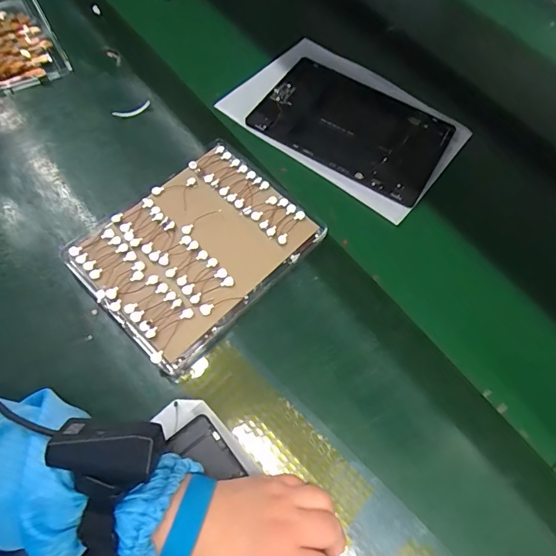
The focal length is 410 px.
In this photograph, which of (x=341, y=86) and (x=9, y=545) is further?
(x=341, y=86)

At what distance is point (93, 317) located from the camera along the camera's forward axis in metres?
0.400

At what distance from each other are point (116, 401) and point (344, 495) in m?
0.215

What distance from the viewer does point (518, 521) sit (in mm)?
346

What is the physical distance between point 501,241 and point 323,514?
67.5cm

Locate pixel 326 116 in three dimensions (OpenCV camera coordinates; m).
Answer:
(0.063, -0.211, 0.540)

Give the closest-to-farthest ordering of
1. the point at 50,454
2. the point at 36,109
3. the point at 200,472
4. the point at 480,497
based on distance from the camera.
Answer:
the point at 50,454, the point at 200,472, the point at 480,497, the point at 36,109

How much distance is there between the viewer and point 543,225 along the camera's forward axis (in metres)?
0.762

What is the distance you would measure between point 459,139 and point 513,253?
0.366 meters

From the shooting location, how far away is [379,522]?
338 millimetres

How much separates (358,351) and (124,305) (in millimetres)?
226

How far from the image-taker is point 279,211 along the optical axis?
1.425ft

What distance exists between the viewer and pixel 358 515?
0.340 meters

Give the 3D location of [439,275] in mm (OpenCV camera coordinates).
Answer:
(204, -3, 522)

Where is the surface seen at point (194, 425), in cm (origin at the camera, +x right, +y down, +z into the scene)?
(-7.4, 12.9, 36.2)

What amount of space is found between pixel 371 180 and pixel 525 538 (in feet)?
1.240

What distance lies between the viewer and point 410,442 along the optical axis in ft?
1.198

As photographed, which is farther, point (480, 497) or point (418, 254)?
point (418, 254)

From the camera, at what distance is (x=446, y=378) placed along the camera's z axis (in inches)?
14.98

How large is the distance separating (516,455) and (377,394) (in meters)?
0.127

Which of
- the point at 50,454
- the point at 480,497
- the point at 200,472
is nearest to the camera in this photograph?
the point at 50,454

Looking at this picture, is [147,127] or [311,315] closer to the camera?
[311,315]

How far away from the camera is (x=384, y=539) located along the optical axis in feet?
1.097
